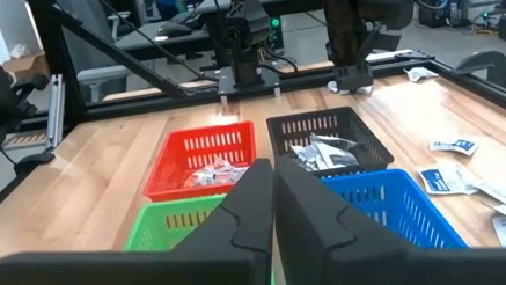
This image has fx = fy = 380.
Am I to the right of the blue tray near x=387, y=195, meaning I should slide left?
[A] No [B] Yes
A
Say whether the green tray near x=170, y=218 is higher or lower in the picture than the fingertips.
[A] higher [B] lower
B
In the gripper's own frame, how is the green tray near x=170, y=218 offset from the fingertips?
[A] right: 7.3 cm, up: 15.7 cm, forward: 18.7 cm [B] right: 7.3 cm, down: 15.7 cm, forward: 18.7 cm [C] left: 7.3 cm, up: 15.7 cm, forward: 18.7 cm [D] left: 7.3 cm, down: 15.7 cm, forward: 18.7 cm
D
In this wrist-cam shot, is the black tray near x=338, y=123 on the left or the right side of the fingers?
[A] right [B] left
A
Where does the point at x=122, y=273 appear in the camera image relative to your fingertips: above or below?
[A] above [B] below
B
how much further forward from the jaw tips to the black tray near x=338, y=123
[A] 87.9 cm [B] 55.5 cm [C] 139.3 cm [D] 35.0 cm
D
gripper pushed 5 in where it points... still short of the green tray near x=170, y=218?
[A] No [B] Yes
B
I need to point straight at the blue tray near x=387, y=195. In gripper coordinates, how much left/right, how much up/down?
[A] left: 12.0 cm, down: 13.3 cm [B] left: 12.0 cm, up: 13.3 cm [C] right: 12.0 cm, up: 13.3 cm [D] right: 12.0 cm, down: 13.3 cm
D
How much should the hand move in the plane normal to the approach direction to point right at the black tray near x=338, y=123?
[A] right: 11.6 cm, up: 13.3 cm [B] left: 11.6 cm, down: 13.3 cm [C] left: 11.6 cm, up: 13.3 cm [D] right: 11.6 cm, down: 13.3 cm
D
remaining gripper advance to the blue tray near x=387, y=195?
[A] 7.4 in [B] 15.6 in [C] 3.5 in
A
